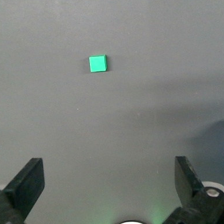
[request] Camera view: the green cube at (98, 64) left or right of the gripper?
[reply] left
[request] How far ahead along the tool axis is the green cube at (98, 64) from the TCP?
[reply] roughly 37.0 centimetres
